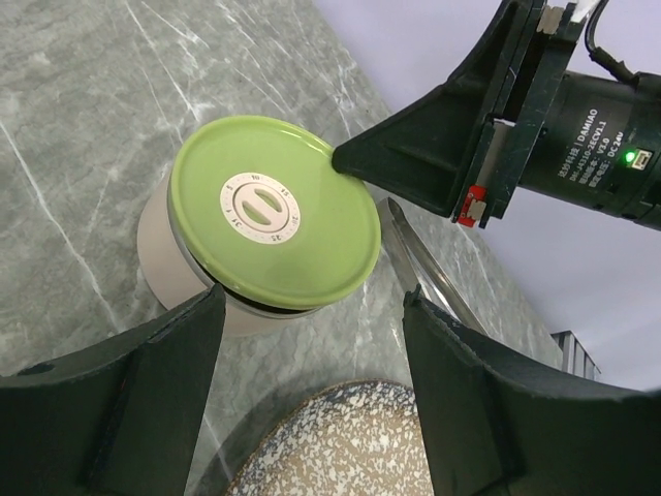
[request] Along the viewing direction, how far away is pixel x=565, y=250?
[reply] About 21.2 inches.
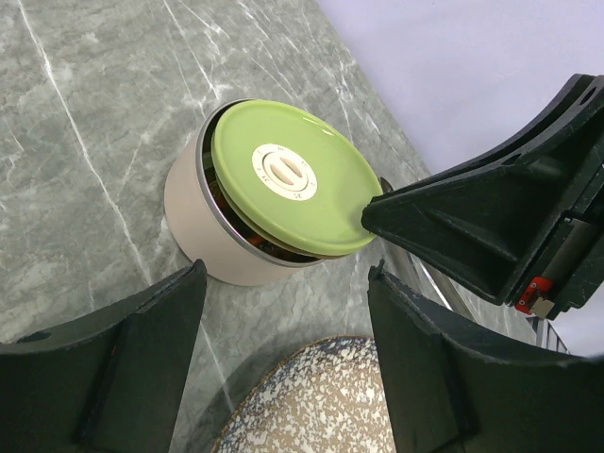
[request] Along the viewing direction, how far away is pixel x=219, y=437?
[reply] About 7.7 inches.
